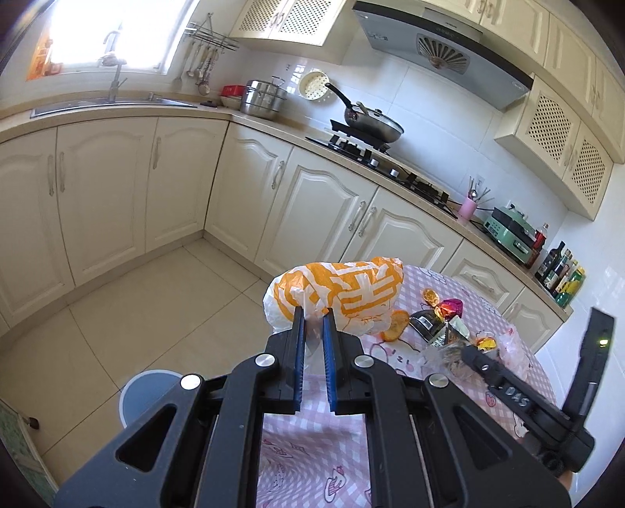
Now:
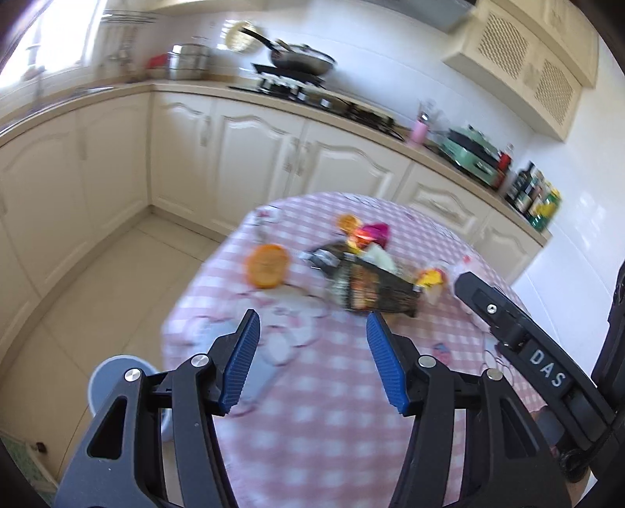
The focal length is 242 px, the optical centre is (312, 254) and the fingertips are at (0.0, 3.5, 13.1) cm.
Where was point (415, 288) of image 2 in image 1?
[478, 350]
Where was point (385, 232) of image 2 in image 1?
[460, 307]
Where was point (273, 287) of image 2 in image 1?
[392, 341]
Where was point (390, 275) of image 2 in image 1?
[466, 340]
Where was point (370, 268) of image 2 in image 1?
[456, 334]
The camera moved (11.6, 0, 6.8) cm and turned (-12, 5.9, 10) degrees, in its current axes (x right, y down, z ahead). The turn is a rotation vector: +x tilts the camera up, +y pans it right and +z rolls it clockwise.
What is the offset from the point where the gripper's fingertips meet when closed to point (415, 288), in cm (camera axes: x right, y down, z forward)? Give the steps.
Match in image 1: (478, 350)
Lens distortion: too large to triangulate
Depth by eye ~ 24.7 cm
Right of the camera ~ 11.3 cm
Down from the camera ~ 3.7 cm
Offset = (right, down, depth) - fingertips = (11.3, 3.7, 24.7) - (0.0, 3.5, 13.1) = (11.3, 0.2, 11.6) cm
Is that point where the fingertips would close? no
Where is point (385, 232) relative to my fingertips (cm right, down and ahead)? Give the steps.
Match in image 1: (460, 307)
Lens distortion: too large to triangulate
Depth by eye ~ 29.0 cm
Right of the camera ~ 9.0 cm
Down from the camera ~ -2.7 cm
Offset = (right, down, depth) - fingertips = (9.0, -2.7, 29.0) - (0.0, 3.5, 13.1) = (9.0, -6.2, 15.9) cm
Is that point where the fingertips would close? no
